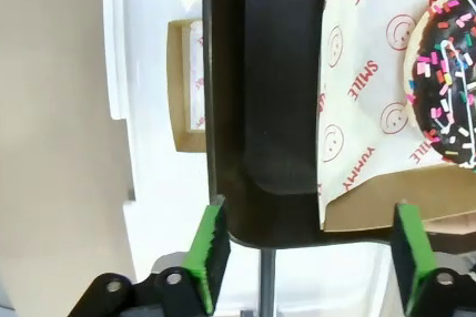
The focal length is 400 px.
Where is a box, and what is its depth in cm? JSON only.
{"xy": [189, 134], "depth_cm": 40.7}
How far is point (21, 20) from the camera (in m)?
0.35
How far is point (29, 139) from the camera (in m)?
0.39
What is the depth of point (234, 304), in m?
0.49
